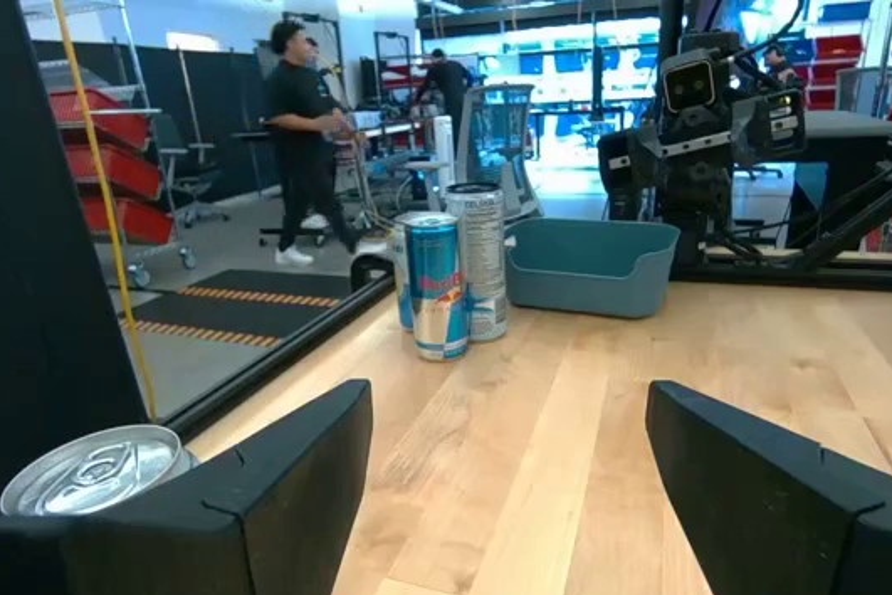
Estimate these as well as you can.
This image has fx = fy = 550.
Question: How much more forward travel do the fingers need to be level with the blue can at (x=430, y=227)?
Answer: 16.7 in.

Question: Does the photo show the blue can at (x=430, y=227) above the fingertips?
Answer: Yes.

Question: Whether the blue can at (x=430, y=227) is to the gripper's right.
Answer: No.

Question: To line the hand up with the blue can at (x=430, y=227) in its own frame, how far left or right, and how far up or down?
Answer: Left 2.0 in / down 2.0 in.

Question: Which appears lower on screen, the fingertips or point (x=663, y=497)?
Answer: Point (x=663, y=497).

